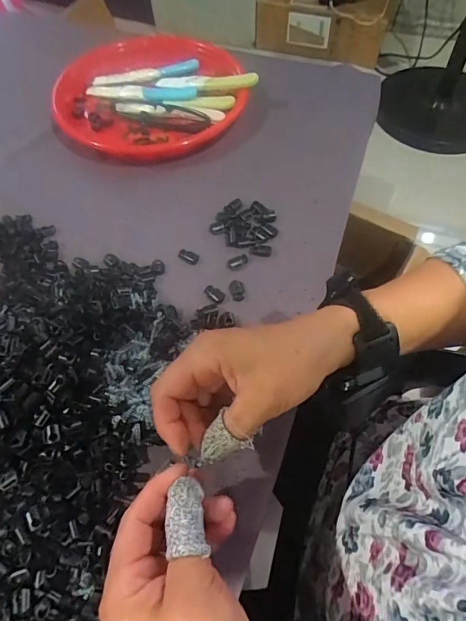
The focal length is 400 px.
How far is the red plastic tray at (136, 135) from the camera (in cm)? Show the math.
Edges: (51, 96), (249, 96)
Actual span: about 27.2 cm
Span in pixels = 249 - 51 = 198 px
Depth = focal length * actual span / span in pixels = 400 * 27.2 / 198 = 54.9 cm
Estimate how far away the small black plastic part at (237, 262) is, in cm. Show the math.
Edges: (227, 266), (247, 257)
Actual span: about 2.3 cm
Span in pixels = sqrt((247 - 227)^2 + (266 - 257)^2) = 22 px
Depth = focal length * actual span / span in pixels = 400 * 2.3 / 22 = 41.8 cm
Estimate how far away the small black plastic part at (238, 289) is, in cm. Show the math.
Edges: (237, 280), (237, 302)
Actual span: about 2.2 cm
Span in pixels = 302 - 280 = 22 px
Depth = focal length * actual span / span in pixels = 400 * 2.2 / 22 = 40.0 cm
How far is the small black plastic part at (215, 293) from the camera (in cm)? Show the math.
Edges: (205, 287), (223, 301)
Actual span: about 2.2 cm
Span in pixels = sqrt((223 - 205)^2 + (301 - 287)^2) = 23 px
Depth = focal length * actual span / span in pixels = 400 * 2.2 / 23 = 38.3 cm
